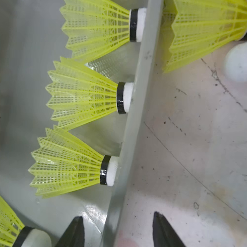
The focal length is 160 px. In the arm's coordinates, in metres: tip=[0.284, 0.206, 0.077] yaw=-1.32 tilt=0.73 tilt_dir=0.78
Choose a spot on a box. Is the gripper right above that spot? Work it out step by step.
Box: at (137, 101)
Going straight down, the gripper lands at: (118, 224)
Offset right in the image: about 0.014 m
Offset up in the image: about 0.067 m
Image right, in the arm's axes = (cos(yaw), sin(yaw)) = (cos(-1.32), sin(-1.32)) = (0.248, -0.969)
Image up, in the arm's axes = (-sin(yaw), cos(yaw)) = (0.969, 0.248)
Move = offset right * image right + offset up * image up = 0.014 * (0.248, -0.969) + 0.067 * (0.969, 0.248) = (0.068, 0.003) m
Goal = tip + move = (0.284, 0.206) + (0.068, 0.003) = (0.352, 0.209) m
Distance to move = sqrt(0.068^2 + 0.003^2) = 0.068 m
Lined up (within 0.02 m)? 0.068 >= 0.02, so no
